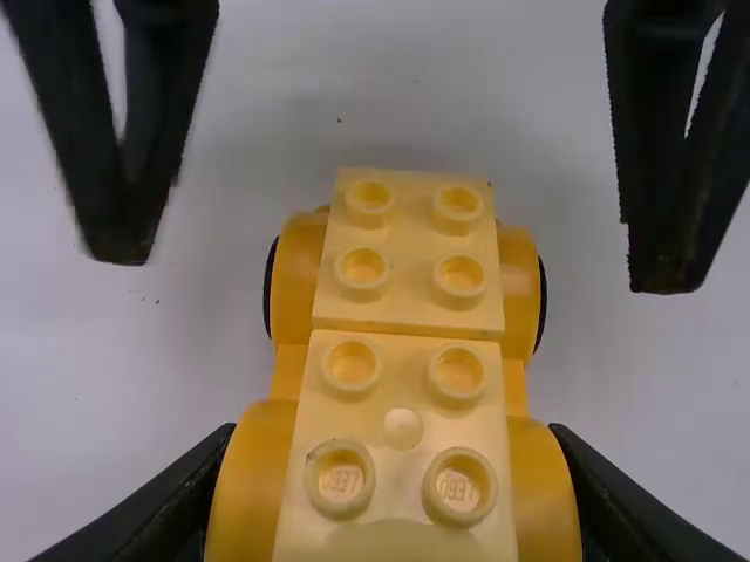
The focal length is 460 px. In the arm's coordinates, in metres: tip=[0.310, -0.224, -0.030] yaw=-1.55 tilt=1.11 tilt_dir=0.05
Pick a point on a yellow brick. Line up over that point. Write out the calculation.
Yellow brick: at (368, 498)
Going straight down, the gripper lands at: (387, 451)
Gap right in the image: about 0.000 m
Gap up in the image: about -0.016 m
Image right, in the arm's axes = (cos(yaw), sin(yaw)) = (cos(-1.55), sin(-1.55)) = (0.021, -1.000)
Image up, in the arm's axes = (-sin(yaw), cos(yaw)) = (1.000, 0.021)
Move = gap right * image right + gap up * image up = 0.000 * (0.021, -1.000) + (-0.016) * (1.000, 0.021) = (-0.016, 0.000) m
Target = tip + move = (0.310, -0.224) + (-0.016, 0.000) = (0.294, -0.224) m
Length of the move = sqrt((-0.016)^2 + 0.000^2) = 0.016 m
Lined up before the move (within 0.02 m)? 0.016 < 0.02, so yes
